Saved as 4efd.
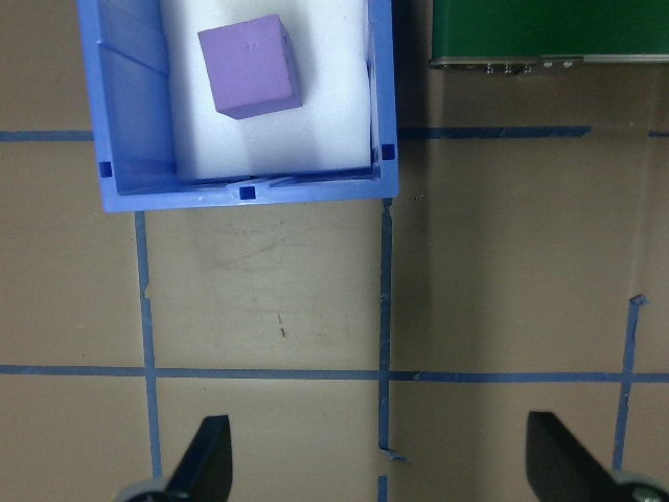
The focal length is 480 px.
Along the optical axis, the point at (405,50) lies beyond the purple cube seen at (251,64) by 65 millimeters.
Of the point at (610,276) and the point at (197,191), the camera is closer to the point at (197,191).
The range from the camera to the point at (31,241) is 483 millimeters.
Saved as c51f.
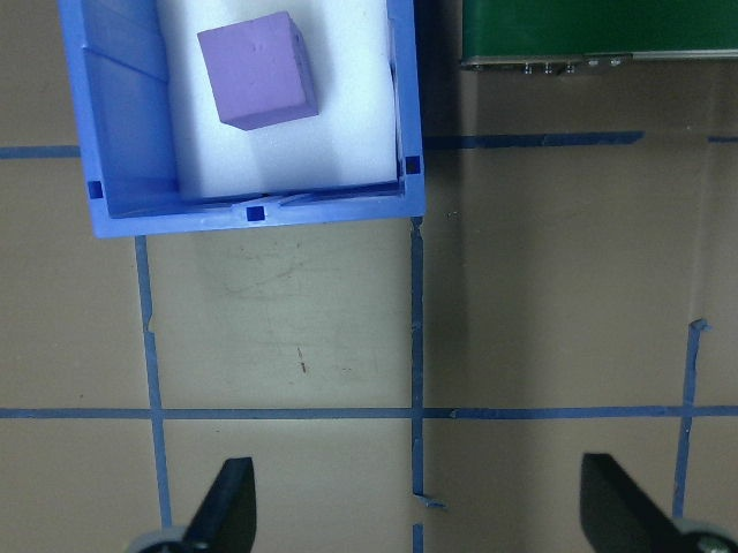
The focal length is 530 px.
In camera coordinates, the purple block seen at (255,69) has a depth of 358 millimeters.
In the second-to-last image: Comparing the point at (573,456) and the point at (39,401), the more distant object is the point at (39,401).
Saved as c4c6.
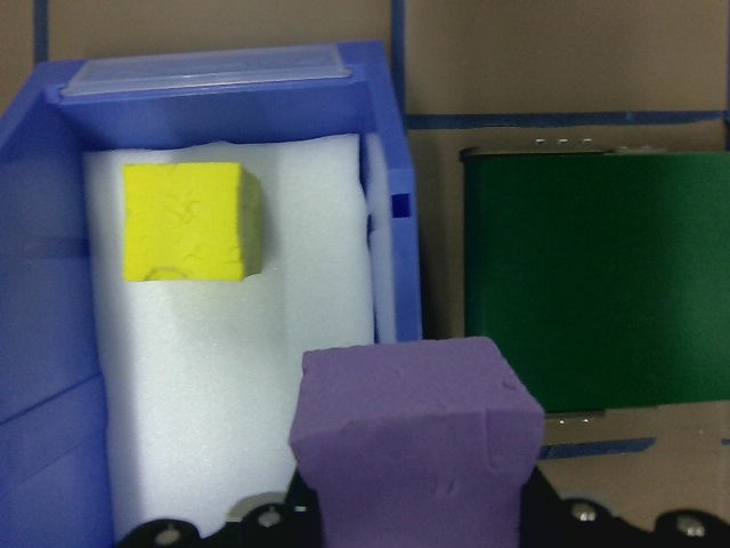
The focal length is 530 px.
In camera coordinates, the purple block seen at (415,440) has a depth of 124 millimeters.
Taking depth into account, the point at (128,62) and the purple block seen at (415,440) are 283 millimeters apart.
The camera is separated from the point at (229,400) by 328 millimeters.
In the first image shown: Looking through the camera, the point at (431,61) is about 376 millimeters away.
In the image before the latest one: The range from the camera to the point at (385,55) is 392 millimeters.
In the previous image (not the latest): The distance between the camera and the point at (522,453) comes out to 485 millimeters.
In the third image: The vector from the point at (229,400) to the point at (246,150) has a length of 155 millimeters.
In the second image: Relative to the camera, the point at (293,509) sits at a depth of 508 millimeters.
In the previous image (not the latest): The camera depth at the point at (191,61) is 398 millimeters.
